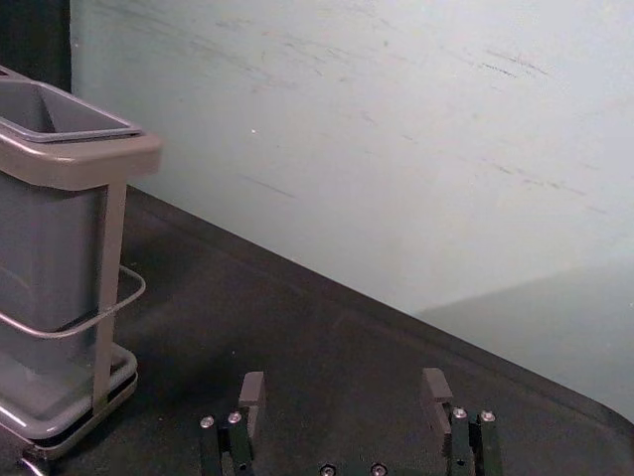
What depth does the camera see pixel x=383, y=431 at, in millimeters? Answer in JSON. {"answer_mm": 276}
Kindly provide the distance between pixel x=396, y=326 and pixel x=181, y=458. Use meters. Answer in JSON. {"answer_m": 0.236}
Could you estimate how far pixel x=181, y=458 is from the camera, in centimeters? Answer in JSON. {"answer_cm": 21.8}
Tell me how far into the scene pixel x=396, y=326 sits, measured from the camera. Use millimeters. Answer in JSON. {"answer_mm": 391}
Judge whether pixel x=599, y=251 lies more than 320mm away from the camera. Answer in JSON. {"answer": true}
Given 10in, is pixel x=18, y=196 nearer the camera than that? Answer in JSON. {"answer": true}
